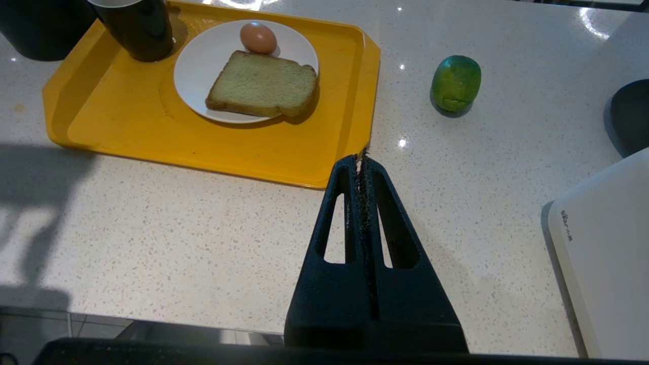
For my lab report, what is the width of the lime located at (x=458, y=74)? A rough figure will do.
Answer:
60 millimetres or so.
Let's figure out how wide the egg located at (x=257, y=36) is. A rough figure will do.
Answer:
About 57 millimetres, judging by the image.
what is distance of the lime located at (x=458, y=74) to the camera
A rough figure will do.
Answer:
Looks like 417 millimetres.
Let's figure out how wide the bread located at (x=264, y=86) is. A rough figure will do.
Answer:
Around 137 millimetres, I'd say.
Depth estimate for the white plate located at (x=204, y=57), please. A rough figure will do.
Answer:
I'd estimate 476 millimetres.
I need to know which is nearer the camera, the egg located at (x=257, y=36) or the white appliance located at (x=598, y=217).
Answer:
That's the white appliance.
